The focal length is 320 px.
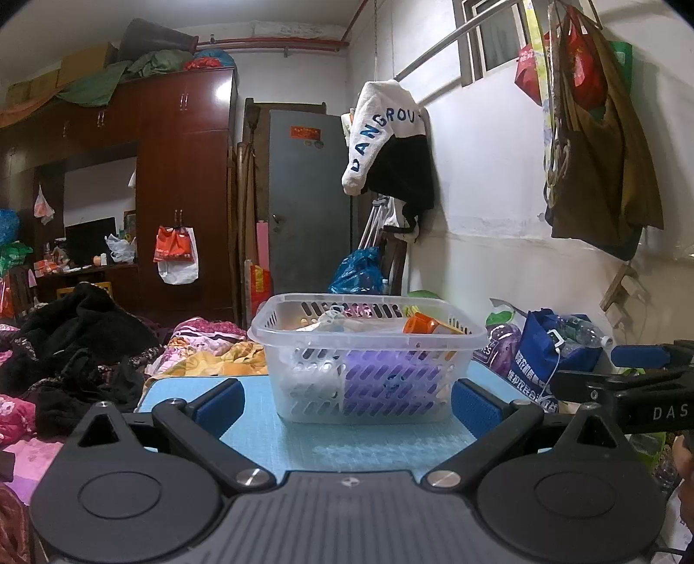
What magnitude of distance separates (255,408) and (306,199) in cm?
258.0

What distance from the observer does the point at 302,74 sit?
2.578m

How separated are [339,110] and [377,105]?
71.14 inches

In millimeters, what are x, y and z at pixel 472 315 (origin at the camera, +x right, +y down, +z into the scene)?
(530, 34, 1293)

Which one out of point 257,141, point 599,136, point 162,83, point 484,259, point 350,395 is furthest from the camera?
point 257,141

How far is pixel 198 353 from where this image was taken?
1127mm

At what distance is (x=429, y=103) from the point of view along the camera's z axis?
4.600 ft

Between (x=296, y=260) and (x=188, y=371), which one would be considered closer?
(x=188, y=371)

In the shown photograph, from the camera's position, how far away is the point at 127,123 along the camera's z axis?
72.49 inches

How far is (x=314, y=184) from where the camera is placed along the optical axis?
2.727 meters

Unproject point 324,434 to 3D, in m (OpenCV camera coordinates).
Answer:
(-0.027, 0.156, 0.374)

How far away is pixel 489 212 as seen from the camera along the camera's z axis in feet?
3.733

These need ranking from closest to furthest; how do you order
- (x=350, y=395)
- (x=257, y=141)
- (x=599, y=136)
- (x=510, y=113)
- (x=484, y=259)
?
(x=350, y=395) < (x=599, y=136) < (x=510, y=113) < (x=484, y=259) < (x=257, y=141)

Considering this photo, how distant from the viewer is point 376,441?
1.183 feet

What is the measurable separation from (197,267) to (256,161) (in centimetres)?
113.6

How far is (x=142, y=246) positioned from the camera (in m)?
2.166

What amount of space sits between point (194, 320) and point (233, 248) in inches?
49.38

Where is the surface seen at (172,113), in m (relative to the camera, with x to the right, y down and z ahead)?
(-1.384, -1.539, 1.939)

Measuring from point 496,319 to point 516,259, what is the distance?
0.755 ft

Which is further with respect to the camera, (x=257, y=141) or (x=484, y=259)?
(x=257, y=141)

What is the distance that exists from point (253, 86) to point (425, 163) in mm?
2192

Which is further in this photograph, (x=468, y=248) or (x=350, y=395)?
(x=468, y=248)

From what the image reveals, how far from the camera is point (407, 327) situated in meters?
0.423
